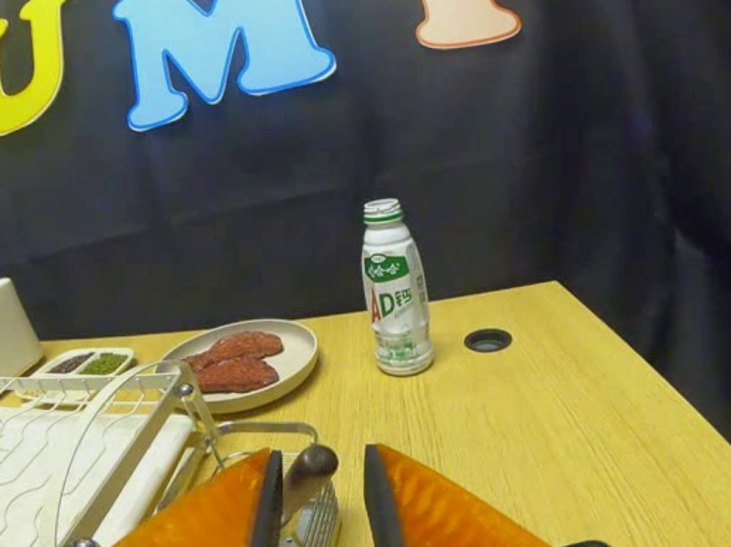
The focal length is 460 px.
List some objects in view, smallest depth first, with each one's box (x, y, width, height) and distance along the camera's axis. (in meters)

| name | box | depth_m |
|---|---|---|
| white green bottle | [362, 199, 72, 177] | 0.440 |
| brown meat | [197, 358, 82, 35] | 0.491 |
| white plate | [163, 319, 155, 94] | 0.534 |
| brown meat | [187, 331, 96, 42] | 0.572 |

